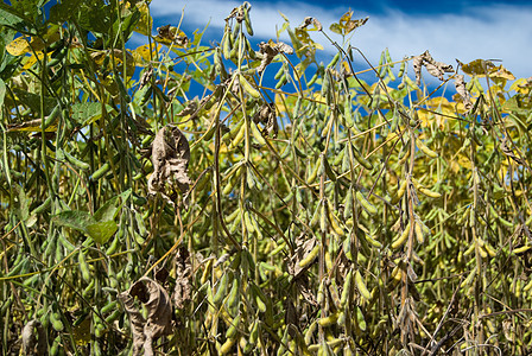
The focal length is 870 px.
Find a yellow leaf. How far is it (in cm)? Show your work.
Position in the image: (477, 68)
Endpoints: (462, 69), (494, 65)
Span in pixels = √((494 - 462)² + (69 - 65)²) = 32 px
Physical span ≈ 5.5 cm
Distance = focal length × physical span / span in pixels = 870 × 5.5 / 32 = 149.5 cm
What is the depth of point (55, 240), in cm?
110.2
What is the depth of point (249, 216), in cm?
101.1
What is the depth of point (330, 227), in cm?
104.0
